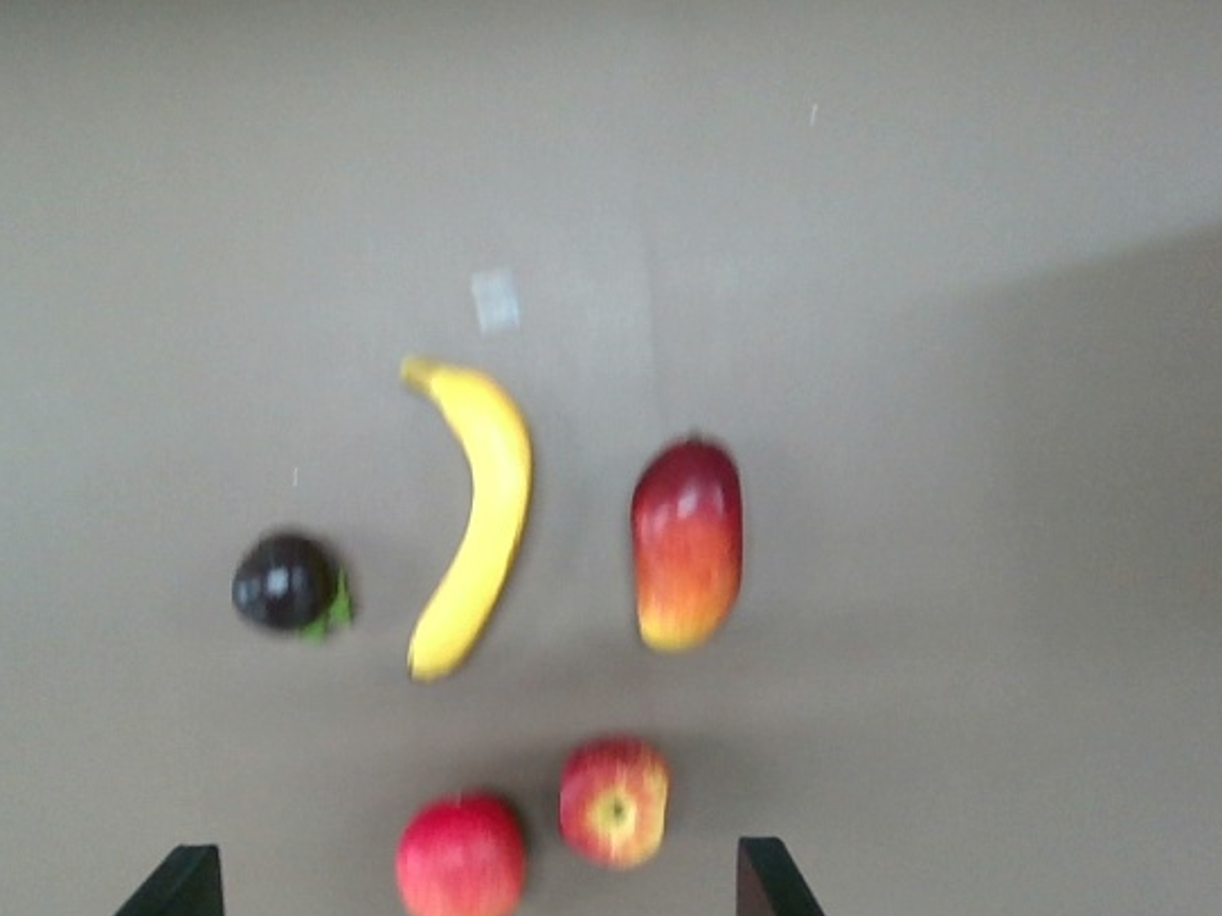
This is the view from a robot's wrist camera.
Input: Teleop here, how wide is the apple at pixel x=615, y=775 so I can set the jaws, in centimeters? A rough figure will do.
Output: 6 cm
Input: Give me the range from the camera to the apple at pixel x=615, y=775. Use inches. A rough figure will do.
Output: 19 in
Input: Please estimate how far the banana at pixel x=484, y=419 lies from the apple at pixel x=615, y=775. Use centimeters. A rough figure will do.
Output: 21 cm
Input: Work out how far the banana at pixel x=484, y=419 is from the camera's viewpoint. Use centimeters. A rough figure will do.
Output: 50 cm
